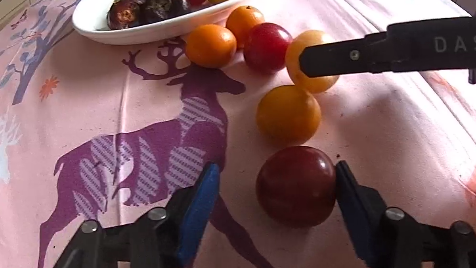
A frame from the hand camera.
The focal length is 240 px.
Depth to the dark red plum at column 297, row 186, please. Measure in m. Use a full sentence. The camera sees the dark red plum at column 297, row 186 at a depth of 0.102 m.
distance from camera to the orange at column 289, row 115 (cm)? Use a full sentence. The z-distance from the camera to the orange at column 289, row 115 is 13.3 cm.
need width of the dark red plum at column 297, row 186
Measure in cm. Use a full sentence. To fit around the dark red plum at column 297, row 186, the fingers should spread 3.8 cm.
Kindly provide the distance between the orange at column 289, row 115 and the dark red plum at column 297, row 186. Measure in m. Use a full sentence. The segment joining the orange at column 289, row 115 and the dark red plum at column 297, row 186 has a length of 0.043 m.
